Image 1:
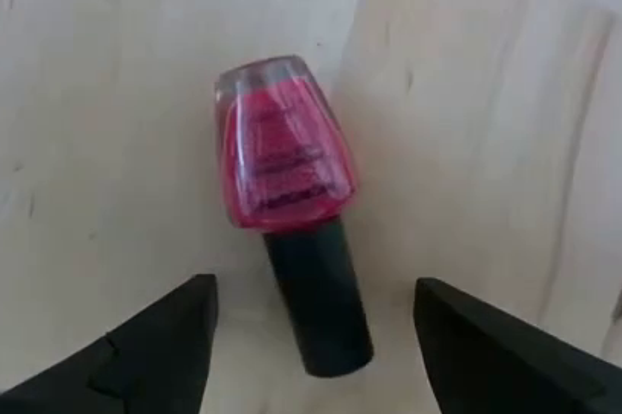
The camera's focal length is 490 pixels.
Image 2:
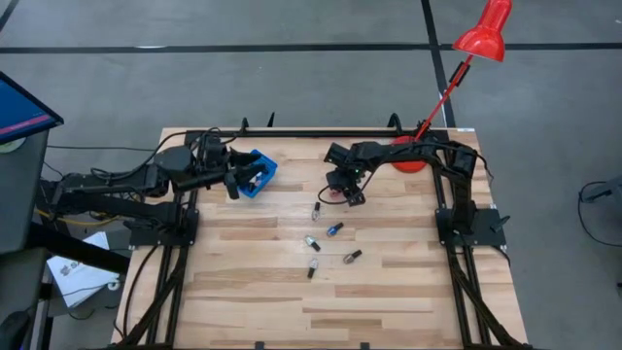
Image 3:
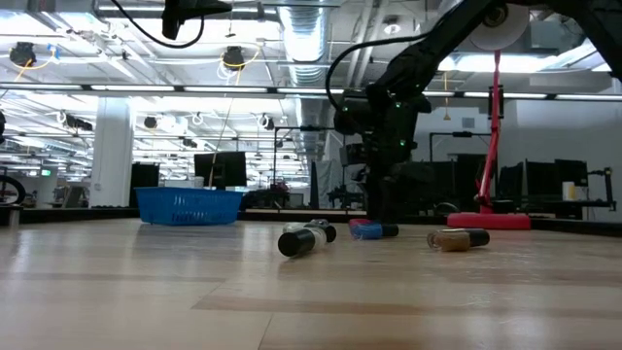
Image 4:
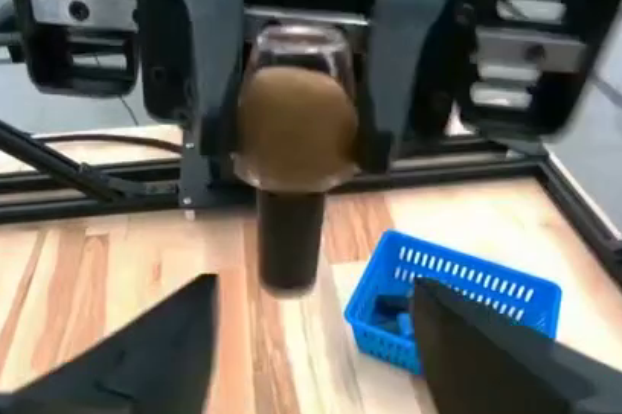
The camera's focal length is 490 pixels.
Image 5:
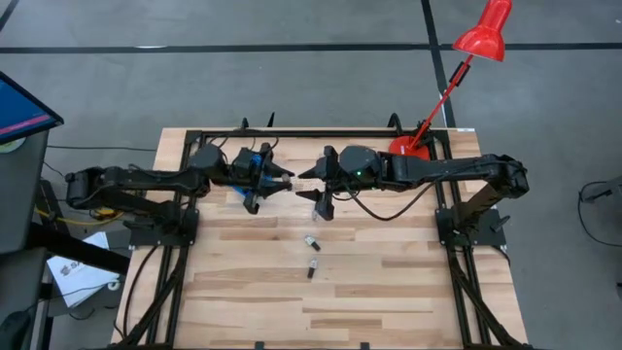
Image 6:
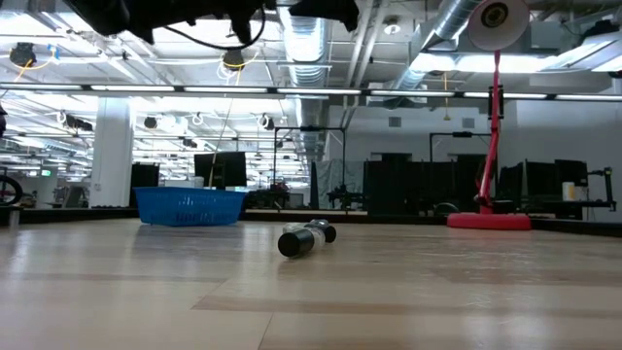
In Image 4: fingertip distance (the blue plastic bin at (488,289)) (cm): 38.1
